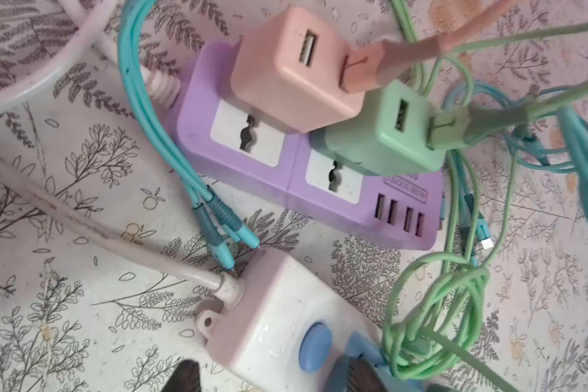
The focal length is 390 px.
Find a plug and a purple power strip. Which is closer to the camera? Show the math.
Plug: pixel (286, 71), depth ≈ 12.7 cm
Purple power strip: pixel (395, 213), depth ≈ 21.1 cm
Depths: 12.7 < 21.1
Answer: plug
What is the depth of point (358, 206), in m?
0.20
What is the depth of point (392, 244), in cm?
22.3
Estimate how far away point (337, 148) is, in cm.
17.3
